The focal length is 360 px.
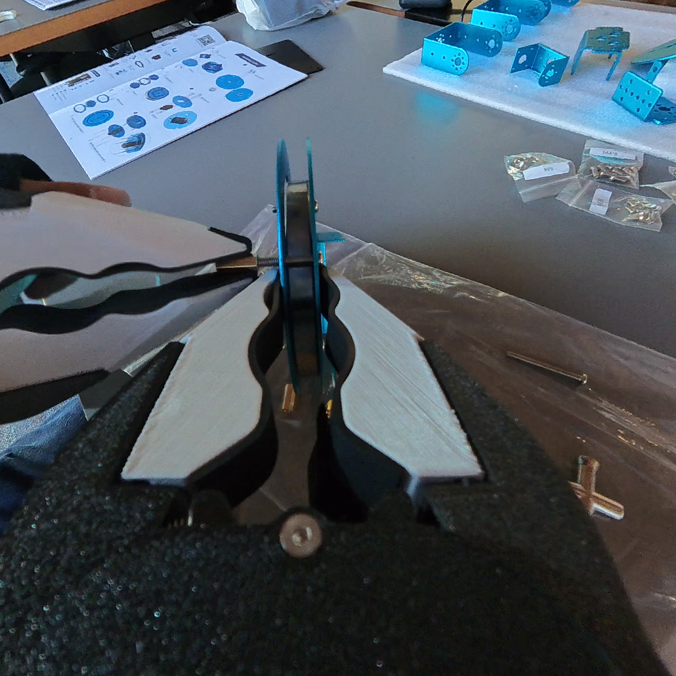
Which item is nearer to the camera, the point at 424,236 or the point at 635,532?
the point at 635,532

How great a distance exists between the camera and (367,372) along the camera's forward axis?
87 mm

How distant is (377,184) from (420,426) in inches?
10.76

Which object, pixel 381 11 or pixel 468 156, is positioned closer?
pixel 468 156

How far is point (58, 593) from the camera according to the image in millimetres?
46

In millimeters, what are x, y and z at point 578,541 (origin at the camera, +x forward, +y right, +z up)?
(61, 36, -30)

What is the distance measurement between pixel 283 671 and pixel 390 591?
0.050ft

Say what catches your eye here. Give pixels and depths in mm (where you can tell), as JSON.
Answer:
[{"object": "open instruction booklet", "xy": [174, 89], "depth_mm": 427}, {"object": "small cross wrench", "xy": [595, 498]}, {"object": "long pin", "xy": [544, 365], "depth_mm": 207}, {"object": "blue two-disc wheel assembly", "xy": [294, 204], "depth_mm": 123}, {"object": "plastic sheet", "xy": [525, 342], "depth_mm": 218}, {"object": "small brass standoff", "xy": [236, 263], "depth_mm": 123}]

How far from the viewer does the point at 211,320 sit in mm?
99

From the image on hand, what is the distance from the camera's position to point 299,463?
18.9cm

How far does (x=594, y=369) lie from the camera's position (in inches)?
8.17

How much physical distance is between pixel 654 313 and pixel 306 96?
389 millimetres

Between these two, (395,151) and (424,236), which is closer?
(424,236)

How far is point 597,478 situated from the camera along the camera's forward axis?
0.592ft

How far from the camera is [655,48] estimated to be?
0.37 meters

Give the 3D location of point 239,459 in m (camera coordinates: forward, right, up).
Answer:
(0.068, -0.019, -0.023)

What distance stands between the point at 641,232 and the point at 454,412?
266mm

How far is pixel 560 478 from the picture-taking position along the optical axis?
0.07 meters
